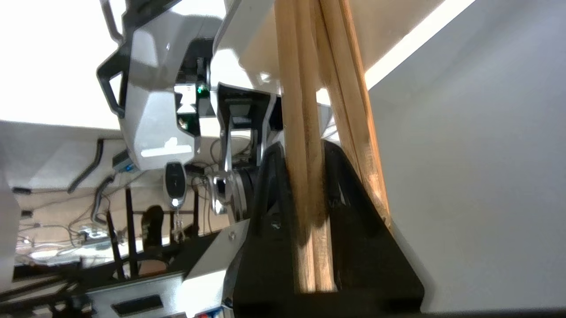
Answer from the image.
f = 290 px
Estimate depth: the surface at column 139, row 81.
54 cm.
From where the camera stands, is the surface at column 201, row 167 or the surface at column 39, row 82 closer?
The surface at column 39, row 82.
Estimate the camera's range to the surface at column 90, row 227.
154 cm.
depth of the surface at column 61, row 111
87 cm.
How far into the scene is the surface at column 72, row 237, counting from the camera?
158 cm.
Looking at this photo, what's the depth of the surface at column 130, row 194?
143 cm.
